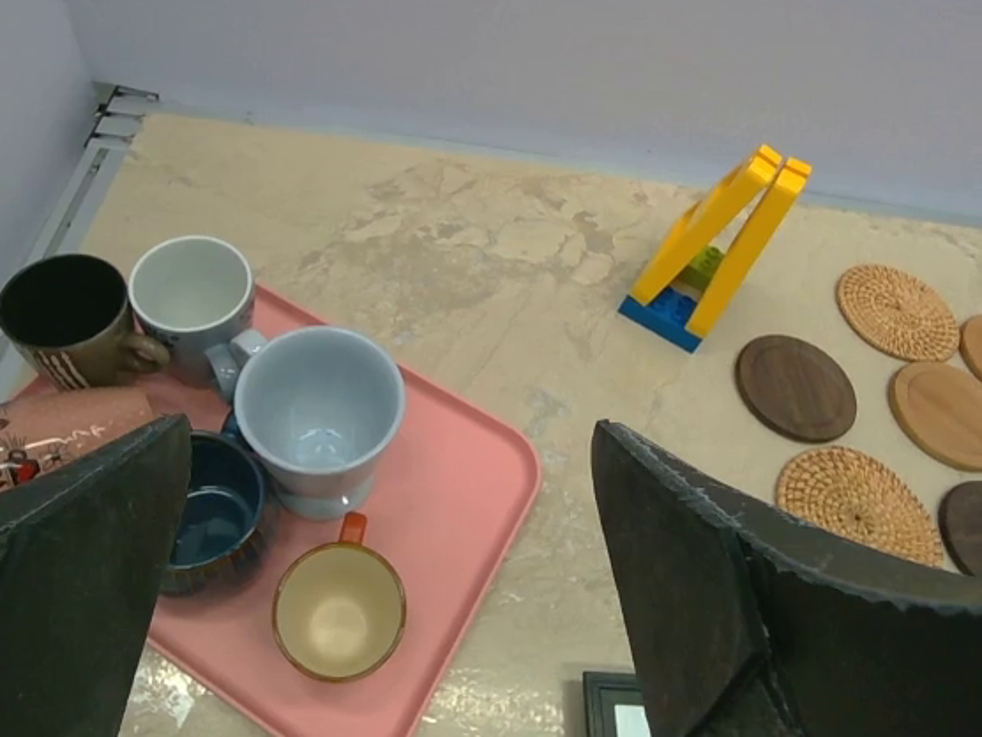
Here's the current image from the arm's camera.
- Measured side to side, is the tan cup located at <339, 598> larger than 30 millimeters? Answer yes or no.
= yes
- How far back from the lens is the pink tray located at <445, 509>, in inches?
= 16.7
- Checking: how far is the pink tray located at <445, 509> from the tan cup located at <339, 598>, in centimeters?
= 9.6
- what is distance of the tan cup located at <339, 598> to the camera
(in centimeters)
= 35.0
